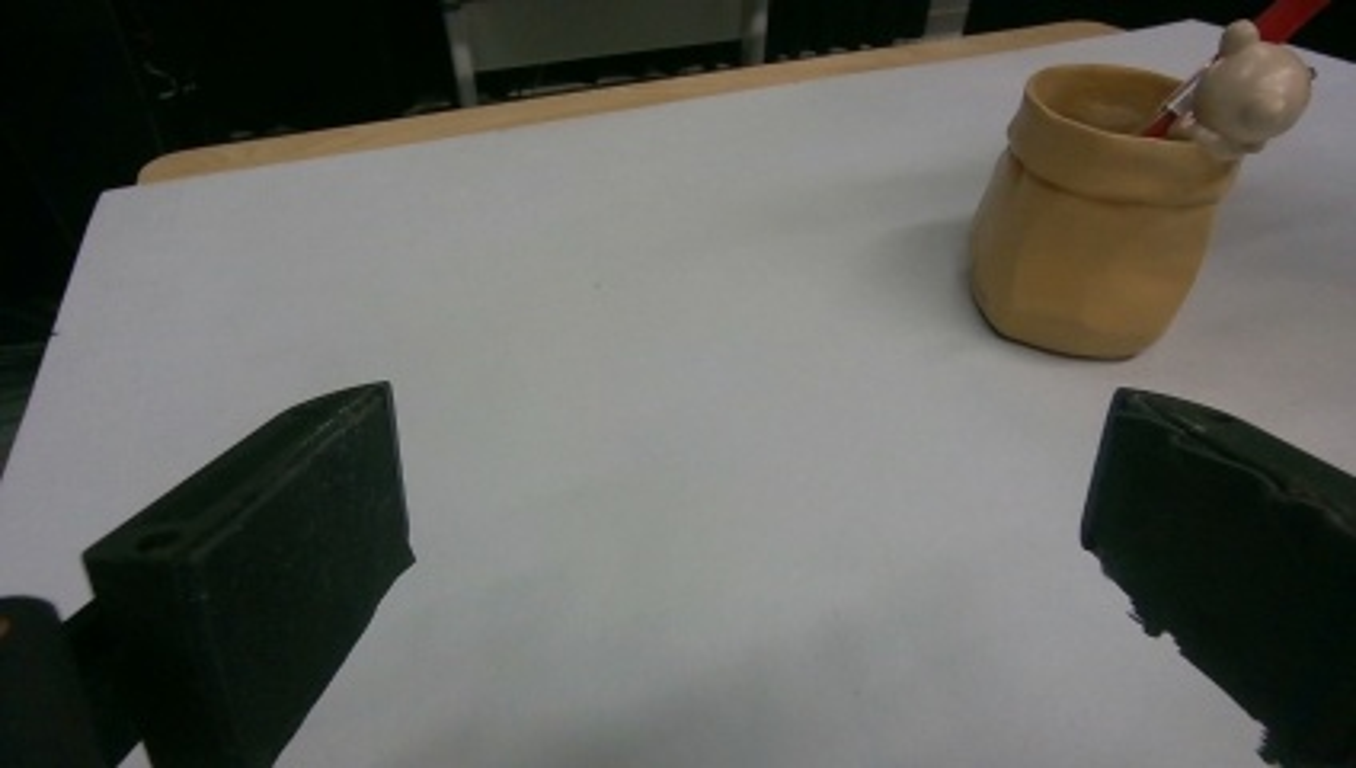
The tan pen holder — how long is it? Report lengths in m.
0.110 m.
